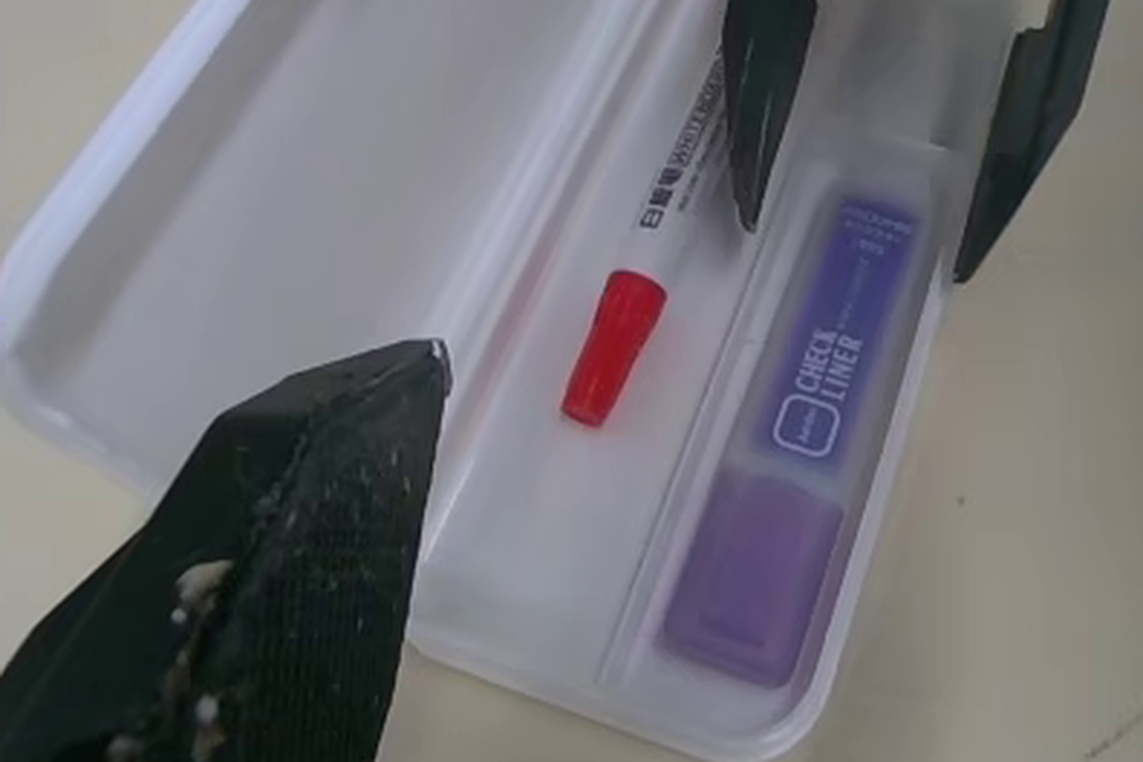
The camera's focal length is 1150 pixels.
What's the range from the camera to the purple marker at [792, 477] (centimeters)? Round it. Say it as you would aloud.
twenty-two centimetres
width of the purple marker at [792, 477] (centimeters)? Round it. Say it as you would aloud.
three centimetres
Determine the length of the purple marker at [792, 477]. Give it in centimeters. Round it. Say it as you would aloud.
ten centimetres
